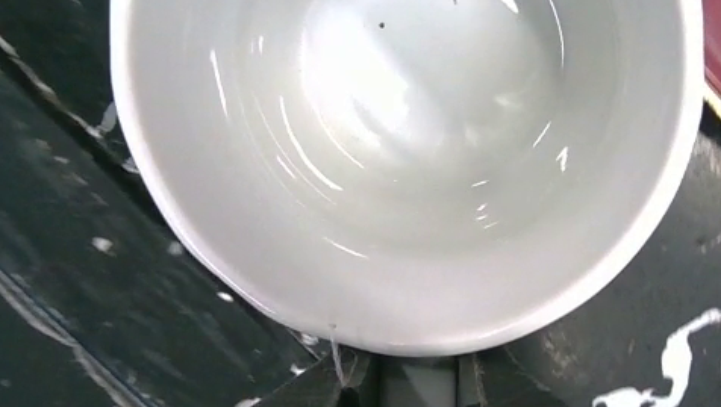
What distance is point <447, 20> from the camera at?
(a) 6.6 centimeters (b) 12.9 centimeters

b

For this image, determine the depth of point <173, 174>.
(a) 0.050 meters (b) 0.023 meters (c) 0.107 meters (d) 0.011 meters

c

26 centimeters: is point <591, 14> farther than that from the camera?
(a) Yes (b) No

b

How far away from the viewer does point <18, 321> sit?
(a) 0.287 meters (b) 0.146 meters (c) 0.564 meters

a

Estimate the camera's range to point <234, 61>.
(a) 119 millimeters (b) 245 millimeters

a

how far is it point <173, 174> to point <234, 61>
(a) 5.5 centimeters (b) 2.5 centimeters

b

